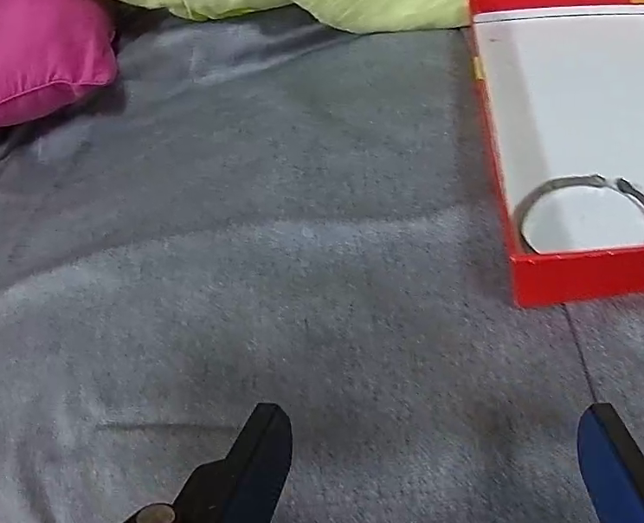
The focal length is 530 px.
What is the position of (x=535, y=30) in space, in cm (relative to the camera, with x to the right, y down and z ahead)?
(14.3, -16.5, 32.7)

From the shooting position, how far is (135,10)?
475 mm

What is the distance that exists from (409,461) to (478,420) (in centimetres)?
2.7

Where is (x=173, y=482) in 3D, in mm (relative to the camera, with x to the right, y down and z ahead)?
(-60, 83, 188)

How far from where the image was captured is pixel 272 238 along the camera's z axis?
26.6 cm

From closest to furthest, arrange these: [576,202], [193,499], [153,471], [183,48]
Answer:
1. [193,499]
2. [153,471]
3. [576,202]
4. [183,48]

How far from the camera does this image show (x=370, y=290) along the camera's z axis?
0.739 ft

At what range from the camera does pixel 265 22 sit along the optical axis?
1.436 ft

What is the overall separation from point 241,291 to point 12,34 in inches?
14.88

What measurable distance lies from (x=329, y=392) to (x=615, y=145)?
182 millimetres

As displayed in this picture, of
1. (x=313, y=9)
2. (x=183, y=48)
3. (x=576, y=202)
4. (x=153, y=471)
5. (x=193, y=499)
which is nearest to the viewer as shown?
(x=193, y=499)

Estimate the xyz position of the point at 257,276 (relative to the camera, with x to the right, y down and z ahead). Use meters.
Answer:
(-0.031, 0.007, 0.250)

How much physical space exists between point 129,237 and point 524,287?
0.228 metres

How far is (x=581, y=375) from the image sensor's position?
16.7cm

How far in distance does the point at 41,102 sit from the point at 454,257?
1.351 ft

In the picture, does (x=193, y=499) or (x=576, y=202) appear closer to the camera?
(x=193, y=499)

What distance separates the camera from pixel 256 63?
17.34 inches

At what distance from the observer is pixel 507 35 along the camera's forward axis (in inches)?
13.10

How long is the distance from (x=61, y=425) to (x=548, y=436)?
215mm

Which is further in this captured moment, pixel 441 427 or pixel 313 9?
pixel 313 9

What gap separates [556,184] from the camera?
0.224 m

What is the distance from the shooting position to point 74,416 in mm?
227

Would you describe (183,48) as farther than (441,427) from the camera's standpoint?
Yes
